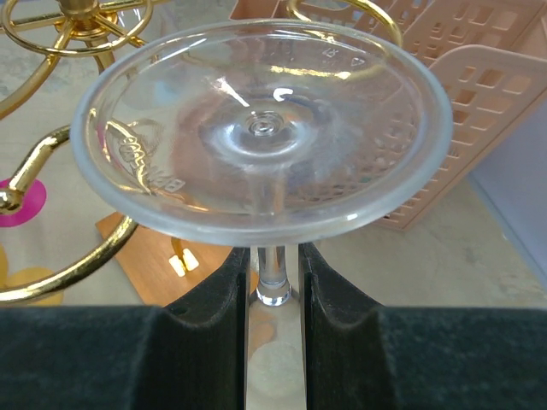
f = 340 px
Between the spot at pixel x=328, y=272 and the spot at pixel x=191, y=14, the object deeper in the scene is the spot at pixel x=191, y=14.
The straight-line distance between the spot at pixel x=138, y=275 and the spot at pixel x=328, y=272 is 336 mm.
From the viewpoint of this photo, the spot at pixel x=125, y=253 is 395 mm away.
The distance separating the spot at pixel x=504, y=266 and the spot at pixel x=465, y=184 is roughly 132 mm.
From the camera, the spot at pixel x=465, y=184 is more distant than the spot at pixel x=138, y=275 by 131 mm.
The spot at pixel x=55, y=159 lies at roughly 464 mm from the camera.
The spot at pixel x=504, y=266 is at a depth of 455 mm.
